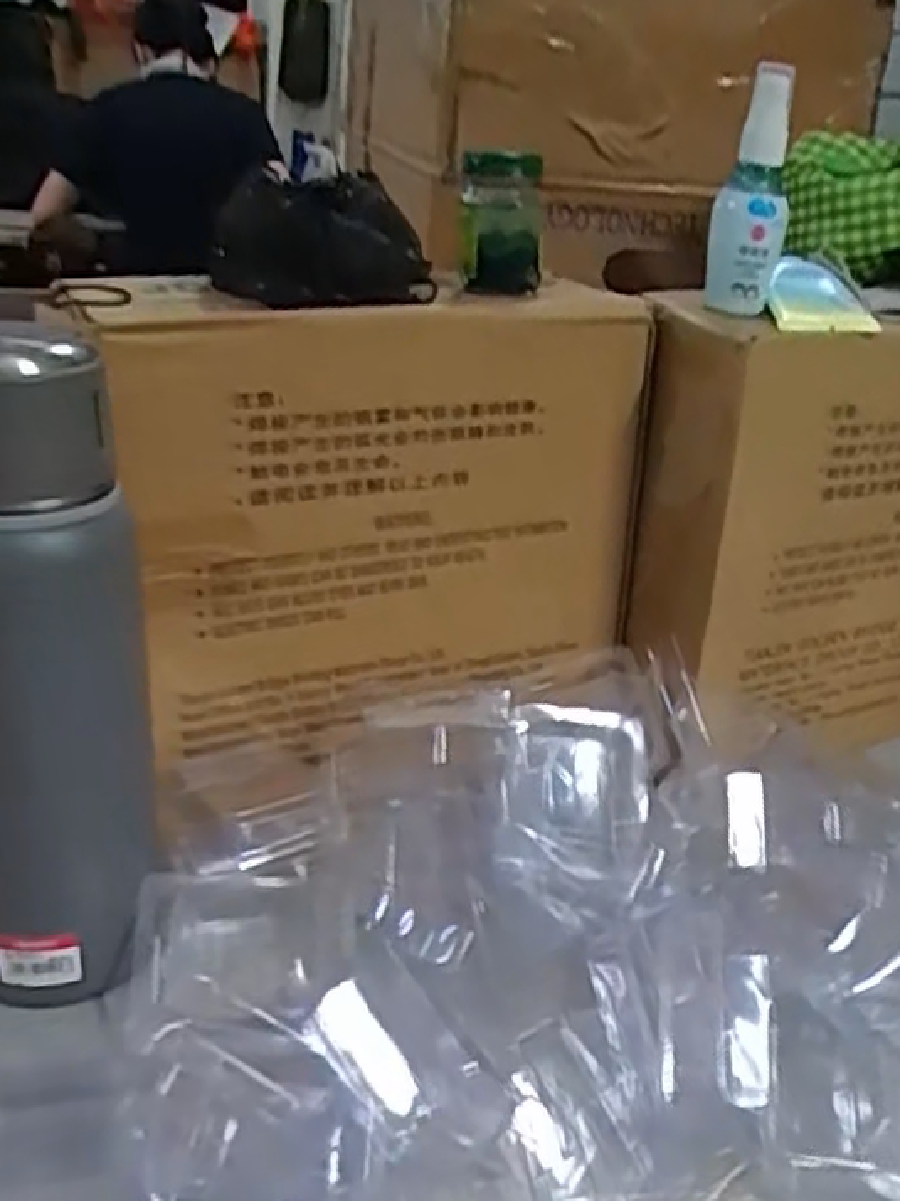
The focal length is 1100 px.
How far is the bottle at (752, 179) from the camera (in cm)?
56.3
